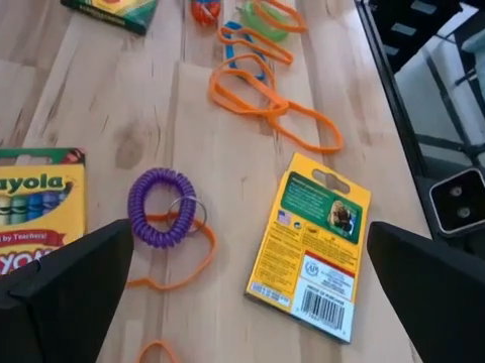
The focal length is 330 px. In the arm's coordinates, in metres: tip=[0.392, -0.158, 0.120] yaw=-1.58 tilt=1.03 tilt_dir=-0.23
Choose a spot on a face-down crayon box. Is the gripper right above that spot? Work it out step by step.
Face-down crayon box: pixel (315, 242)
Spot straight below the gripper: (180, 319)
Gap right in the picture ≈ 0.087 m
Gap up in the picture ≈ 0.054 m
Picture right, in the arm's axes = (cos(yaw), sin(yaw)) = (cos(-1.58), sin(-1.58)) = (-0.009, -1.000)
Picture up, in the arm's axes = (-sin(yaw), cos(yaw)) = (1.000, -0.009)
Move = gap right × picture right + gap up × picture up = 0.087 × (-0.009, -1.000) + 0.054 × (1.000, -0.009) = (0.053, -0.087) m
Goal = tip + move = (0.392, -0.158) + (0.053, -0.087) = (0.445, -0.245) m
Distance to move = √(0.053² + (-0.087)²) = 0.102 m
Lined up (within 0.02 m)? 0.102 ≥ 0.02, so no
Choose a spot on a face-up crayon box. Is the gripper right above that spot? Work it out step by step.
Face-up crayon box: pixel (6, 219)
Spot straight below the gripper: (180, 319)
Gap right in the picture ≈ -0.102 m
Gap up in the picture ≈ 0.041 m
Picture right, in the arm's axes = (cos(yaw), sin(yaw)) = (cos(-1.58), sin(-1.58)) = (-0.009, -1.000)
Picture up, in the arm's axes = (-sin(yaw), cos(yaw)) = (1.000, -0.009)
Move = gap right × picture right + gap up × picture up = -0.102 × (-0.009, -1.000) + 0.041 × (1.000, -0.009) = (0.042, 0.102) m
Goal = tip + move = (0.392, -0.158) + (0.042, 0.102) = (0.434, -0.056) m
Distance to move = √(0.042² + 0.102²) = 0.110 m
Lined up (within 0.02 m)? 0.110 ≥ 0.02, so no
